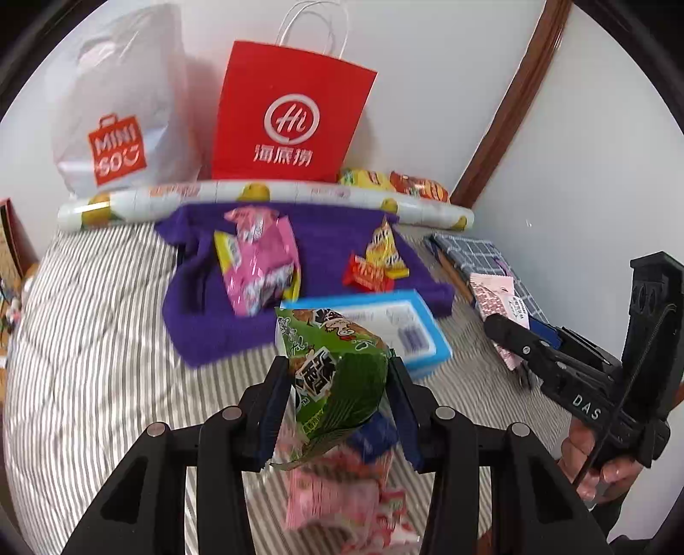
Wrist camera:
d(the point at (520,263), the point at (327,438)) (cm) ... 73.9
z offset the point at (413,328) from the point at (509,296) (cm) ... 7.5
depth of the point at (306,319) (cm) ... 12.1
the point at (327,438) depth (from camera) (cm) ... 9.6
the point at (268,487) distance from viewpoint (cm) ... 16.4
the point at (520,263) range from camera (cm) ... 60.4
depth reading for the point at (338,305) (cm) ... 23.8
